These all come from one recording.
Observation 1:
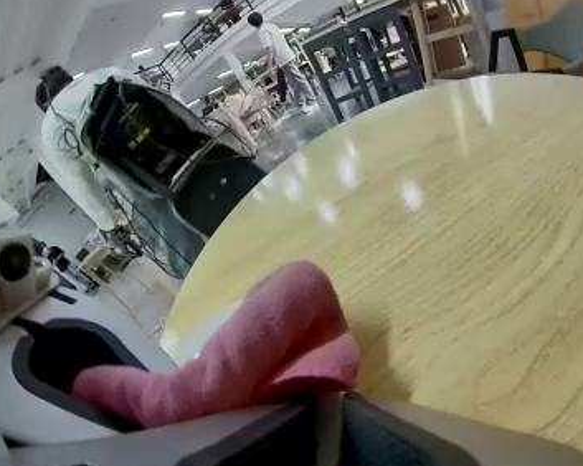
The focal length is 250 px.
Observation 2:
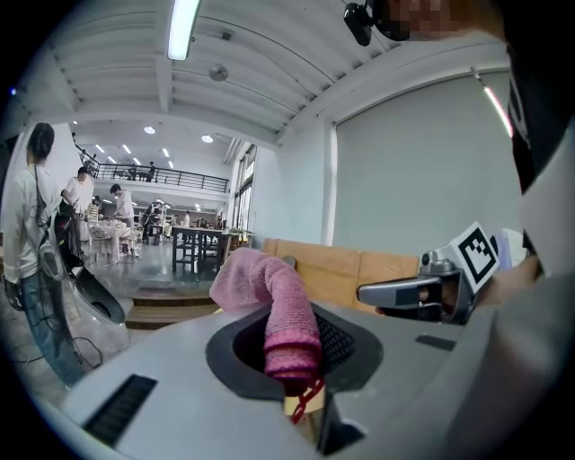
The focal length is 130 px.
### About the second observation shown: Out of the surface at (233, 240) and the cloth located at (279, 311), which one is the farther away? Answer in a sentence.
The surface at (233, 240) lies farther out.

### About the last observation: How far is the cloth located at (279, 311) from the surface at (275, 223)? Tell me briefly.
Around 2093 mm, point to point.

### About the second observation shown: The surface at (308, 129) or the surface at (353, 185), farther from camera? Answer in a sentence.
The more distant is the surface at (308, 129).

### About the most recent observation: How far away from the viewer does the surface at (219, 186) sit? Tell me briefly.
Estimated at 5094 mm.

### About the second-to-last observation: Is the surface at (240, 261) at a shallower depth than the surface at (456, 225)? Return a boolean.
False

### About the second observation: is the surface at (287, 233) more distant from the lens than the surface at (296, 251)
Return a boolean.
True

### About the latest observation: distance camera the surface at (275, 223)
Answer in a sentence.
It's about 2148 mm away.

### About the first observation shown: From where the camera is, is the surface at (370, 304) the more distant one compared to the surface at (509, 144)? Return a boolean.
False

